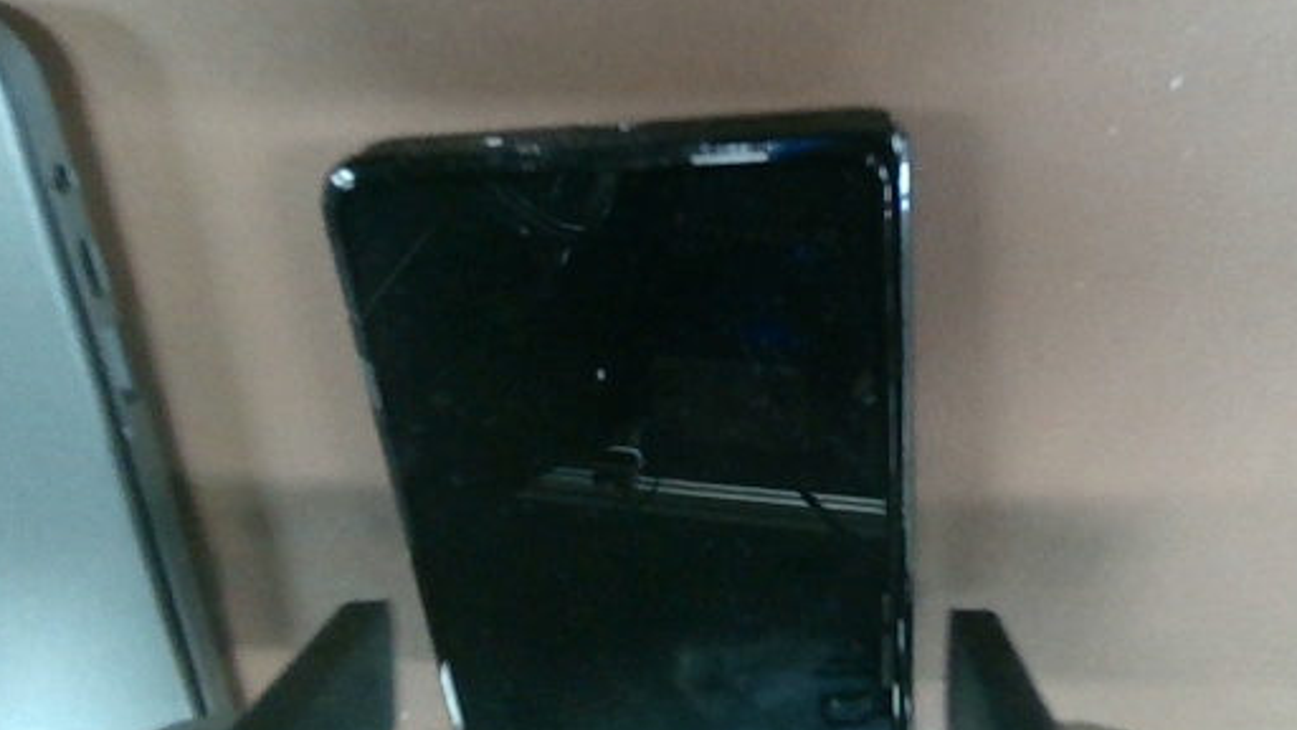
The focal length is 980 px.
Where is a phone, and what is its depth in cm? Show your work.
Pixel: (642, 401)
Edge pixels: (396, 499), (910, 495)
Size in the image = sqrt((910 - 396)^2 + (499 - 495)^2) = 514 px
Actual size: about 6.9 cm
Distance from the camera = focal length * actual size / size in the image = 980 * 6.9 / 514 = 13.2 cm
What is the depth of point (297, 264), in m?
0.133
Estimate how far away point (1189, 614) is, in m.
0.150
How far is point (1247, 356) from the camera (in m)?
0.132
